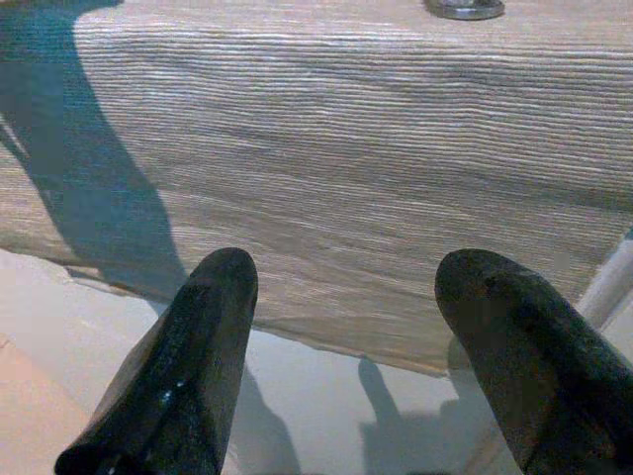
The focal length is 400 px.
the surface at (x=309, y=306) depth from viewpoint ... 207 mm
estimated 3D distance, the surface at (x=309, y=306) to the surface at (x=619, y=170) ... 142 mm
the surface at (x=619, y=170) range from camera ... 106 mm
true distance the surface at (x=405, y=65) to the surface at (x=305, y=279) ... 111 mm
